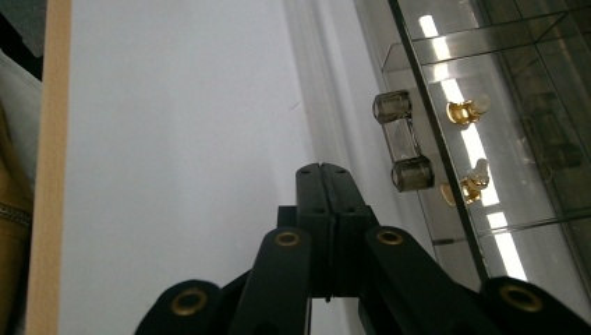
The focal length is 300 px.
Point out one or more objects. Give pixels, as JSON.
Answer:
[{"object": "small clear bar handle", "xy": [403, 140]}]

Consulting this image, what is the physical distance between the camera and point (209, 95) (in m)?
0.153

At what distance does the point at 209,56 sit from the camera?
0.523ft

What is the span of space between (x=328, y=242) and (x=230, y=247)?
0.069 meters

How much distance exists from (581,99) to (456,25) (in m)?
0.077

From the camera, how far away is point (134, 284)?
0.127 meters

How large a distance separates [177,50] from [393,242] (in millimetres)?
147

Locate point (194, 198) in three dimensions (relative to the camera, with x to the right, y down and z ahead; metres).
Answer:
(-0.046, 0.014, 0.138)

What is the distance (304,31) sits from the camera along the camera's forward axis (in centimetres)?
16.7

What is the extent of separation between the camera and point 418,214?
0.140m

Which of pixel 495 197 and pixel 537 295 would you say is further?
pixel 495 197

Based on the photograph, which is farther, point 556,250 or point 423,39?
point 423,39

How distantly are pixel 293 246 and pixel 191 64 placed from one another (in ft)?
0.417

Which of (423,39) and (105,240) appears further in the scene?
(423,39)

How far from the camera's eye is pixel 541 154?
0.473 ft

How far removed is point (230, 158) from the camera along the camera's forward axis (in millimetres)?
144

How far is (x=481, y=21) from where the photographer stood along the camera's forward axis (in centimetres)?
17.2

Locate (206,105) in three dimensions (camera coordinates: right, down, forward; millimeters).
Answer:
(-44, -31, 151)
